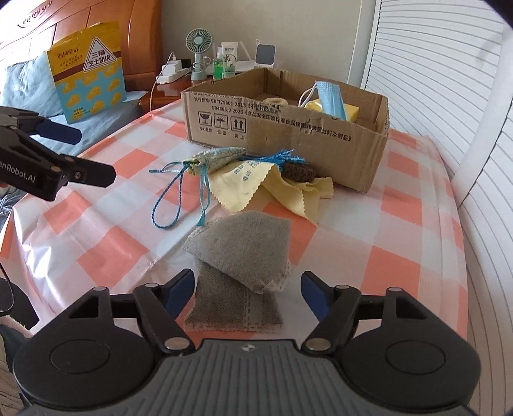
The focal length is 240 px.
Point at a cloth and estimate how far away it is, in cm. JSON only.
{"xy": [234, 184], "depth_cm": 22.6}
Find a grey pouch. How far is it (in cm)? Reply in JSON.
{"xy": [225, 305], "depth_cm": 15.3}
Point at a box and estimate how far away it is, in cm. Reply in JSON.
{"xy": [225, 111], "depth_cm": 26.0}
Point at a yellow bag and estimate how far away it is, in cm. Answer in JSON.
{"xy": [84, 61], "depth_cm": 48.7}
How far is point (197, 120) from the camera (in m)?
0.288
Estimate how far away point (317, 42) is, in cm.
76.5
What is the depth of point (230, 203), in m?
0.225
